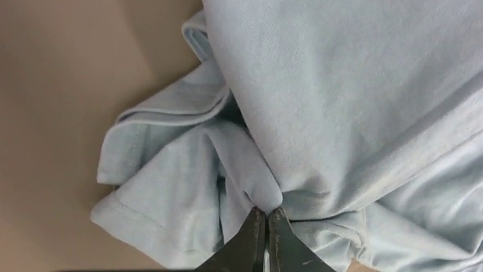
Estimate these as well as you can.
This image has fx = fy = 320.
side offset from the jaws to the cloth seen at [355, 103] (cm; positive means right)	4.5
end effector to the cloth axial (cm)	5.4
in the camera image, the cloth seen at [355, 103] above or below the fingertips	above
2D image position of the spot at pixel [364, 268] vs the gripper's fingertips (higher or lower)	lower
